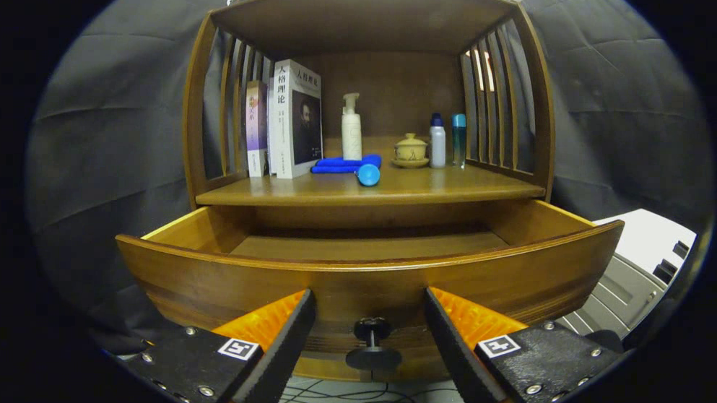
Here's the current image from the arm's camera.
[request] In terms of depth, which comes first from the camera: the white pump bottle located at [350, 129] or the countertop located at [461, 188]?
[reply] The countertop is in front.
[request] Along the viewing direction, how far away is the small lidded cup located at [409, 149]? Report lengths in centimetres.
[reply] Somewhere near 48.0 centimetres.
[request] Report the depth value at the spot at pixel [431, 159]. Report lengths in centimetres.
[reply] Roughly 49.7 centimetres from the viewpoint.
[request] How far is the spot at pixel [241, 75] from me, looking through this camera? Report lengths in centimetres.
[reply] 38.0 centimetres.
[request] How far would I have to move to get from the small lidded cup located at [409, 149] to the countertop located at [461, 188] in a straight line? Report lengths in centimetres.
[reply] approx 20.9 centimetres
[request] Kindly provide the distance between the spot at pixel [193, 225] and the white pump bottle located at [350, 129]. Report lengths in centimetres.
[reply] approx 37.7 centimetres
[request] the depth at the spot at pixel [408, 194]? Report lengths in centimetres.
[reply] Depth: 28.6 centimetres.
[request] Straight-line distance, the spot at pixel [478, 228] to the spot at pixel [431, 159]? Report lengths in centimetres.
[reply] About 19.8 centimetres apart.
